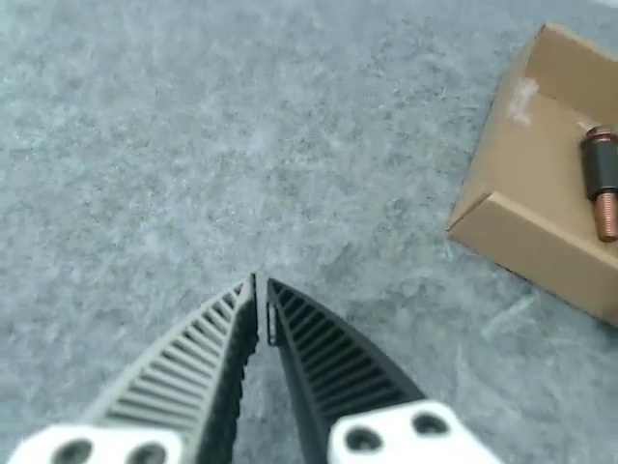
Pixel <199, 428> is 0.095 m above the work surface.
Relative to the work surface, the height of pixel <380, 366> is 0.093 m.
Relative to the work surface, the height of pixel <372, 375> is 0.092 m.
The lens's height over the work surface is 0.179 m.
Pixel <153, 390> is 0.088 m above the work surface.
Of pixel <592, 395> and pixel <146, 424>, pixel <146, 424> is higher.
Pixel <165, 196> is 0.000 m above the work surface.
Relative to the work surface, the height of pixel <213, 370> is 0.086 m.
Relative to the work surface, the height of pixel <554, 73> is 0.020 m.
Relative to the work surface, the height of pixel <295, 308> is 0.071 m.
